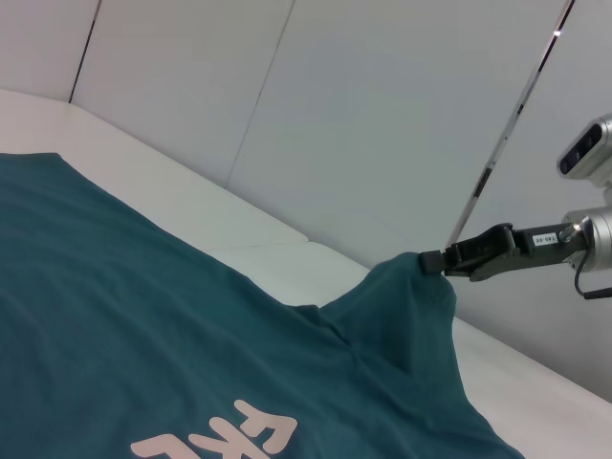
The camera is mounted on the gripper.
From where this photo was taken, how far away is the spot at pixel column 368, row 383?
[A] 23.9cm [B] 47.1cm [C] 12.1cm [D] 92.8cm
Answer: [B]
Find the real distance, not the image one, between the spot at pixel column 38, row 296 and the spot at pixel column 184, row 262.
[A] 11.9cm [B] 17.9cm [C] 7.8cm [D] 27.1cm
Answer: [B]
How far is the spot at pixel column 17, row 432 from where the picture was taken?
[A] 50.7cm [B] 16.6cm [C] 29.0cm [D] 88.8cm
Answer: [C]
